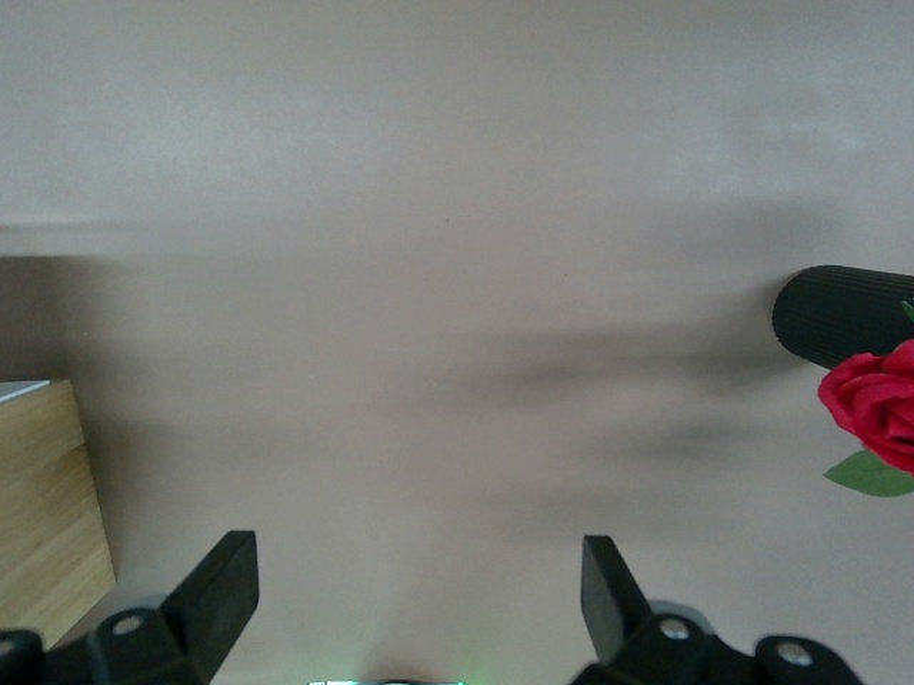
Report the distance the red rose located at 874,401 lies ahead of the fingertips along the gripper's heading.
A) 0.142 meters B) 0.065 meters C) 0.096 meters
B

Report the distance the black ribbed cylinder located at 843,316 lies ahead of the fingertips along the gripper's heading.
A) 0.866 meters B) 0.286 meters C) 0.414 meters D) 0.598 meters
B

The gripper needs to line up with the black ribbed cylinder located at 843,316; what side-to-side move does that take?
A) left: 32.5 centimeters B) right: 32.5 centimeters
B

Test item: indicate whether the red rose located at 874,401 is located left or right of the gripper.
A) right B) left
A

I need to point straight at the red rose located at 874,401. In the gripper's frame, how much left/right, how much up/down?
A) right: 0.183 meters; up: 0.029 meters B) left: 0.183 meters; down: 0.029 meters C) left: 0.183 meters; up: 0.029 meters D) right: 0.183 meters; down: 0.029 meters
A

